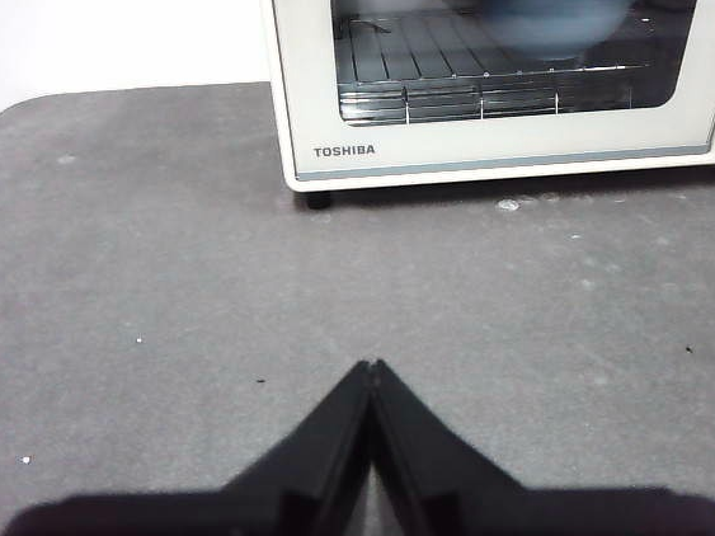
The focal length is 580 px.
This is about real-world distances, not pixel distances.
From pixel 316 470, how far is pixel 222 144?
505 millimetres

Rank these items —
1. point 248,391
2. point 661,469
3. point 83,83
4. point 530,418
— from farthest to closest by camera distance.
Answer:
point 83,83 > point 248,391 > point 530,418 > point 661,469

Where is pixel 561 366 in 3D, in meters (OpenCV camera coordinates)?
(0.103, 0.049, 0.288)

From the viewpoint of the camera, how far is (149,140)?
1.858ft

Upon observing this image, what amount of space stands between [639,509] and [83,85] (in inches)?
30.68

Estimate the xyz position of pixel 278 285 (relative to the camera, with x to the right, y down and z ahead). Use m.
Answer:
(-0.049, 0.011, 0.358)

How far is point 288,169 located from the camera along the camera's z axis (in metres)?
0.399

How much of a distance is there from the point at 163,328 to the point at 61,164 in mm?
281

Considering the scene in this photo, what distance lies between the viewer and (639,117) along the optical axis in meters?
0.386

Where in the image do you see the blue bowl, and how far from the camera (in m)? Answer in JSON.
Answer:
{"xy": [554, 14], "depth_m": 0.348}

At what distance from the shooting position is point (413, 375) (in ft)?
0.948

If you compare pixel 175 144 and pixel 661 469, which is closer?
pixel 661 469

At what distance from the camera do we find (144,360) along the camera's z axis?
309 millimetres

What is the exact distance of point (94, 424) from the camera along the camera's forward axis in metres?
0.274

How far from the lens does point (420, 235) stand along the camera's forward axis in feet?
1.308

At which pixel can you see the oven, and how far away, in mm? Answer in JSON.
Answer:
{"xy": [513, 64], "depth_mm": 366}

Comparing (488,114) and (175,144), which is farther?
(175,144)

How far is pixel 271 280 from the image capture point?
36.4cm

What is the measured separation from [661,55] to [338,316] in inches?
10.31
